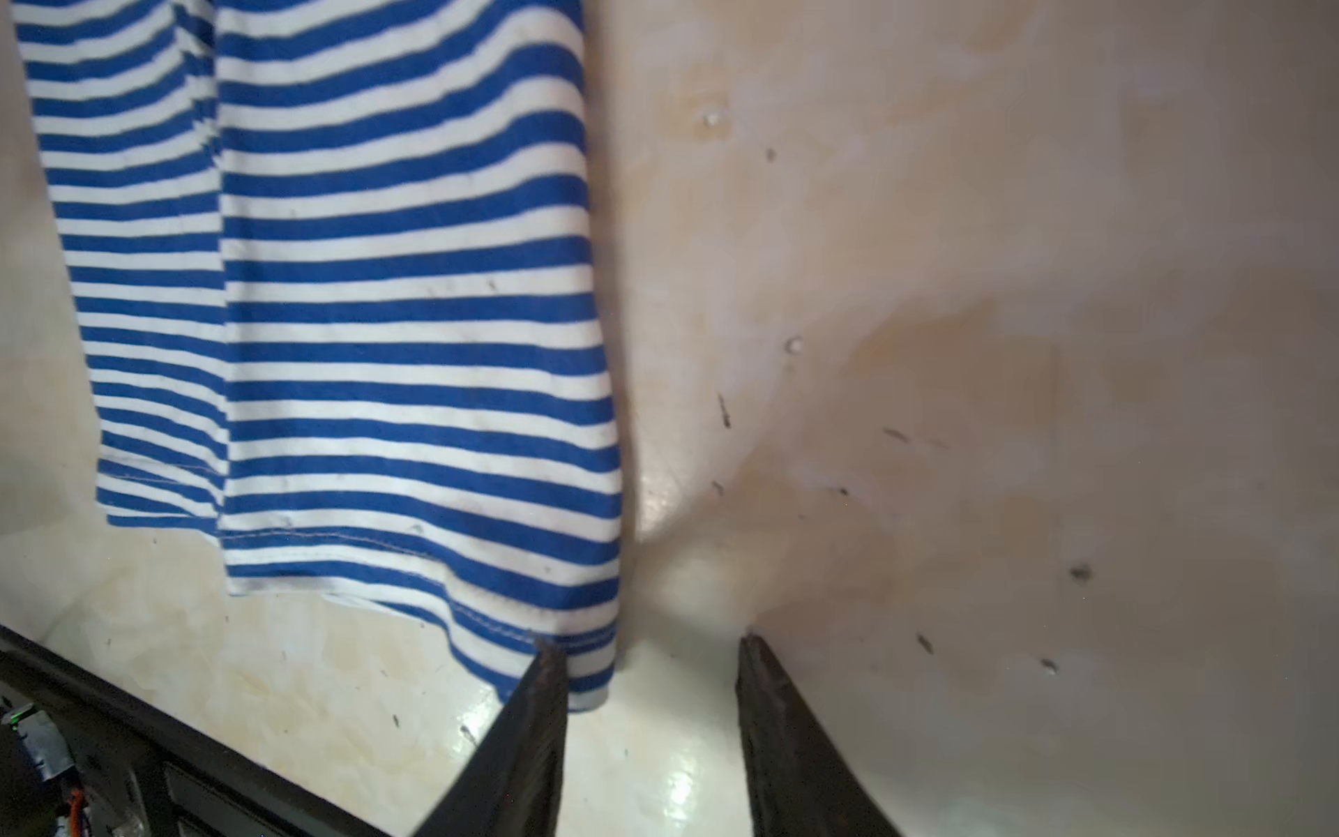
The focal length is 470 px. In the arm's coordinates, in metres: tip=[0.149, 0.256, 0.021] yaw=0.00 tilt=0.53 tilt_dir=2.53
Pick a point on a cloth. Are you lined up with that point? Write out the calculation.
Cloth: pixel (318, 167)
Where the gripper would land: (667, 640)
Gap right in the image ~ -0.078 m
Gap up in the image ~ 0.096 m
Image right, in the arm's axes = (cos(yaw), sin(yaw)) = (cos(0.00), sin(0.00)) = (1.000, 0.000)
Image up, in the arm's axes = (-sin(yaw), cos(yaw)) = (0.000, 1.000)
Move = gap right * image right + gap up * image up = -0.078 * (1.000, 0.000) + 0.096 * (0.000, 1.000) = (-0.078, 0.096) m
New position = tip + move = (0.149, 0.256) + (-0.078, 0.096) = (0.071, 0.352) m
Length of the move = sqrt((-0.078)**2 + 0.096**2) = 0.124 m
Lined up (within 0.02 m)? 0.124 >= 0.02, so no
